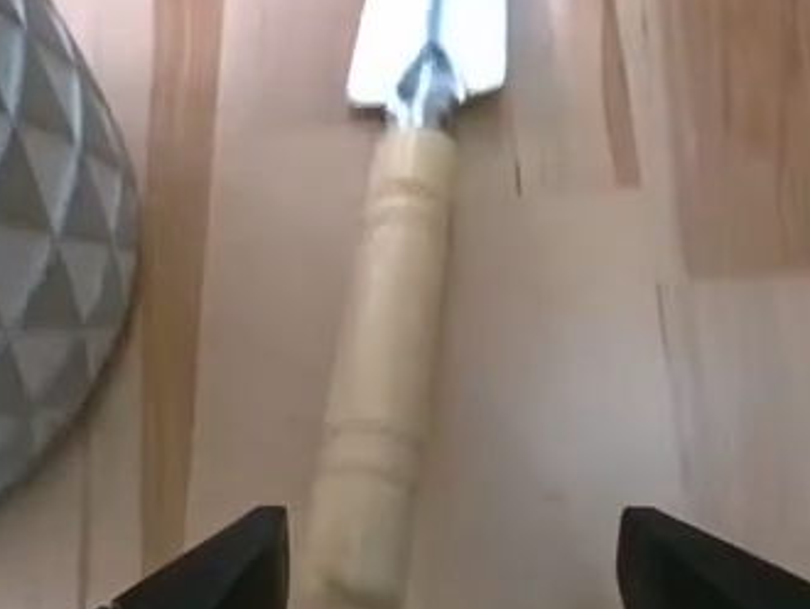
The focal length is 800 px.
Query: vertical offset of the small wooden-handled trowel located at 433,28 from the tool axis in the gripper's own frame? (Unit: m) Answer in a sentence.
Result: The up/down move of the end effector in its own frame that lines it up with the small wooden-handled trowel located at 433,28 is 0.076 m up.
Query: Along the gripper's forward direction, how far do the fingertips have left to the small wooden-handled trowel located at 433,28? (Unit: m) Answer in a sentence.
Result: Ignoring sideways offset, the small wooden-handled trowel located at 433,28 is ahead of the fingertips along the gripper's axis by 0.093 m.
